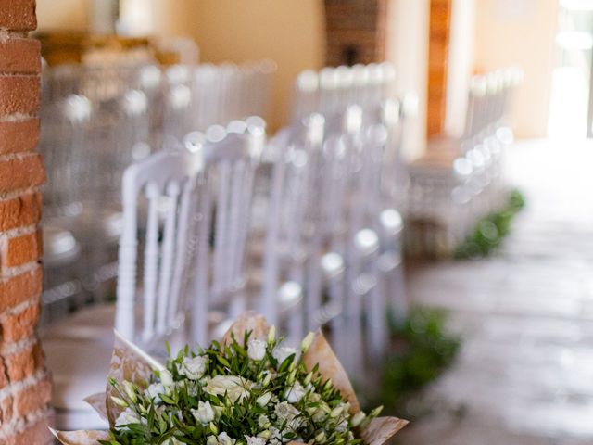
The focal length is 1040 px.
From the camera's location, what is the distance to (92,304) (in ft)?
14.4

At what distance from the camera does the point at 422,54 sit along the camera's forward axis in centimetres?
805

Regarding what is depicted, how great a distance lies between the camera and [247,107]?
6.69 meters

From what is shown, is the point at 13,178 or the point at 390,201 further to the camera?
the point at 390,201

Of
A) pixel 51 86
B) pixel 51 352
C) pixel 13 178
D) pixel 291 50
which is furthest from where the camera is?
pixel 291 50

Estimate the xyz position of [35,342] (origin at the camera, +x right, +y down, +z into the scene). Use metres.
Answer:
(-0.45, 0.21, 1.80)

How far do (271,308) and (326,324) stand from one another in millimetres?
1515

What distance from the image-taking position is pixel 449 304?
5004mm

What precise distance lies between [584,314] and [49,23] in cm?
461

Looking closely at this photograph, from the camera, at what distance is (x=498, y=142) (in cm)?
739

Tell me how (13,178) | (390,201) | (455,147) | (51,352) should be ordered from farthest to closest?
(455,147) > (390,201) > (51,352) > (13,178)

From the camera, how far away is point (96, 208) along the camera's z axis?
3969 millimetres

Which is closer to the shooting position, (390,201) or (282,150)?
(282,150)

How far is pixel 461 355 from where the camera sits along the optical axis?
4.18m

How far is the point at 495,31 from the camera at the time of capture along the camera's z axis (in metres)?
12.7

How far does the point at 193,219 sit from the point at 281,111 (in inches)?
264

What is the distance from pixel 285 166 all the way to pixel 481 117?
366 cm

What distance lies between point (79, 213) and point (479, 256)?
282 centimetres

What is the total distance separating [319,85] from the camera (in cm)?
641

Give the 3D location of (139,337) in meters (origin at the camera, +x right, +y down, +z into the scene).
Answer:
(-0.36, 0.27, 2.39)

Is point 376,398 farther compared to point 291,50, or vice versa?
point 291,50

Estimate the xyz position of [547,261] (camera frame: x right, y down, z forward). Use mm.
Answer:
(1446, 227, 5984)

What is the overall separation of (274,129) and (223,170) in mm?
5811
